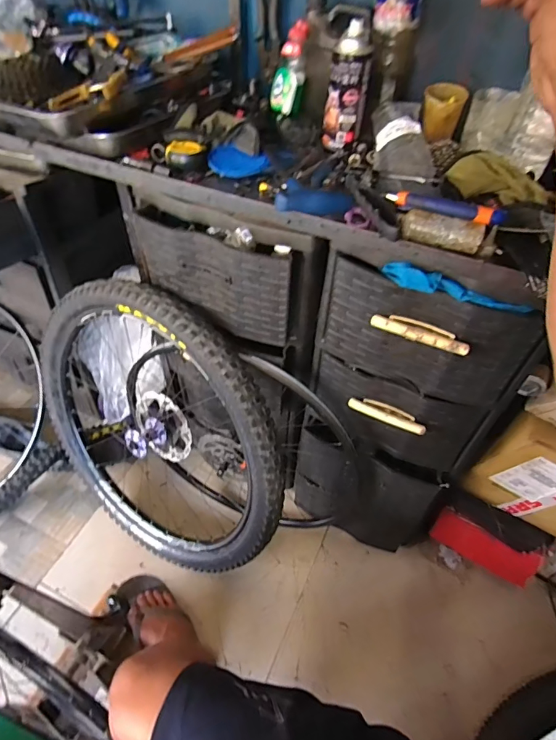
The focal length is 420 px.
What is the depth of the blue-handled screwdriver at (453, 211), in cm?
55.4
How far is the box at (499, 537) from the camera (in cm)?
101.8
